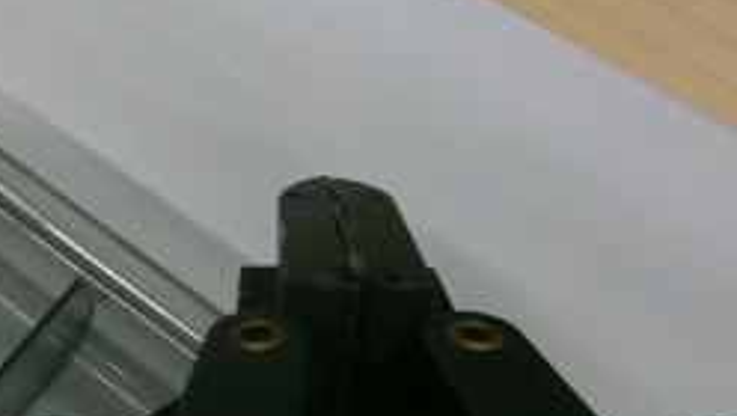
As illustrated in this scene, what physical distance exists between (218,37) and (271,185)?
46 millimetres

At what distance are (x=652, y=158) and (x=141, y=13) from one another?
14.3cm

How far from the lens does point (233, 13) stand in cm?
17.5

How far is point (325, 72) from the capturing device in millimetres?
173

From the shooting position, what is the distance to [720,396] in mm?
161

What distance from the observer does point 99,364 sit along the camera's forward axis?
0.119m

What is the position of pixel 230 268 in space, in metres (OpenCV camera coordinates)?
(-0.032, 0.014, 0.147)

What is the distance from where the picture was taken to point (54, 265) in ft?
0.450

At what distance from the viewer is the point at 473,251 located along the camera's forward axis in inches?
6.38

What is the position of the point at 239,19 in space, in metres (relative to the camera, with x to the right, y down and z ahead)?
(-0.036, -0.052, 0.174)

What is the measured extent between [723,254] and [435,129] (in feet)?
0.255

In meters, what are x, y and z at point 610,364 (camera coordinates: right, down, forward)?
(0.055, 0.036, 0.158)

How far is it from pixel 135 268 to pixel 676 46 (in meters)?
0.192

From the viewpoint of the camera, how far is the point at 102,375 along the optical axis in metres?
0.117

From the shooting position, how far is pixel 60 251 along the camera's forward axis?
13.9cm

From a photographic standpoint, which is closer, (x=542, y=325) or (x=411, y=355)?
(x=411, y=355)

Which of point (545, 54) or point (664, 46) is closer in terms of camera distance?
point (545, 54)

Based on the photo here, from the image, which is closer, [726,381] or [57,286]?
[57,286]

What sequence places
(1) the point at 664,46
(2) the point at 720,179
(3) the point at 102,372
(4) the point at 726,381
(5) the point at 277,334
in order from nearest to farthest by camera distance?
(5) the point at 277,334 < (3) the point at 102,372 < (4) the point at 726,381 < (2) the point at 720,179 < (1) the point at 664,46

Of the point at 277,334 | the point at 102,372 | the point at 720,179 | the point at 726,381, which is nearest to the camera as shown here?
the point at 277,334

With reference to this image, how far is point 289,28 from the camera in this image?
17.6 centimetres

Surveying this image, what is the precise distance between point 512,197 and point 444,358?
10.4 cm

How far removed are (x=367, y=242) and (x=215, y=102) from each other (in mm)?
89
